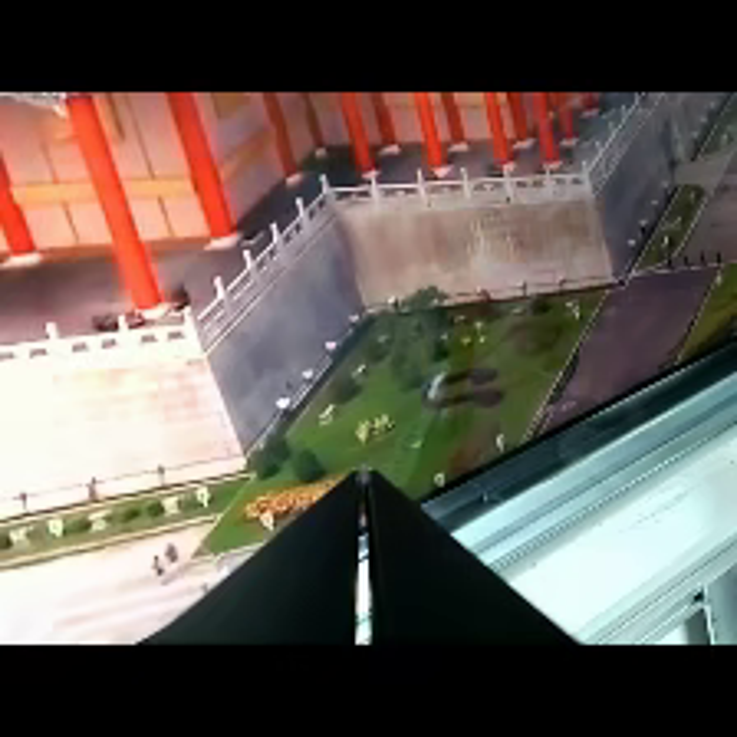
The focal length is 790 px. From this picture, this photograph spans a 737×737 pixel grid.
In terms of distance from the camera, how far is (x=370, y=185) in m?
0.390

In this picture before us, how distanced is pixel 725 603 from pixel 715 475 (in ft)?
0.319

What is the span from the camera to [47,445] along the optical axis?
1.099 ft

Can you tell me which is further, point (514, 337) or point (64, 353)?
point (514, 337)

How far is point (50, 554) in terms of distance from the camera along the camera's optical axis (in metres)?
0.345

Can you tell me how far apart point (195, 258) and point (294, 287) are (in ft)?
0.172

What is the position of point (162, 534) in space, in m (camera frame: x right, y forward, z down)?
(-0.084, 0.368, 0.072)

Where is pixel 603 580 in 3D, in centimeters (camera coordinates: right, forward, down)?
(17.4, 52.8, 13.4)

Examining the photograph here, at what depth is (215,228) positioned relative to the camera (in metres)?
0.348

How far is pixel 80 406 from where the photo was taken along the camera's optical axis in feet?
1.107

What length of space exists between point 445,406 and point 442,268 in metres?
0.077

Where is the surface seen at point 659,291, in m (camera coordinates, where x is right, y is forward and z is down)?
(0.207, 0.517, -0.059)

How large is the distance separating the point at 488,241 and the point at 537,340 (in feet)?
0.236

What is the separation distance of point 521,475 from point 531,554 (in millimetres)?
53

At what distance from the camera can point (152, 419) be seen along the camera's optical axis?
13.96 inches

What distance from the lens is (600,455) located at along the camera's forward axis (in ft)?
1.685

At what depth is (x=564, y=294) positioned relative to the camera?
0.475 m

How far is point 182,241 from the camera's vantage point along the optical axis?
0.342m

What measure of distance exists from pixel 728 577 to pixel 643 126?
0.334 meters
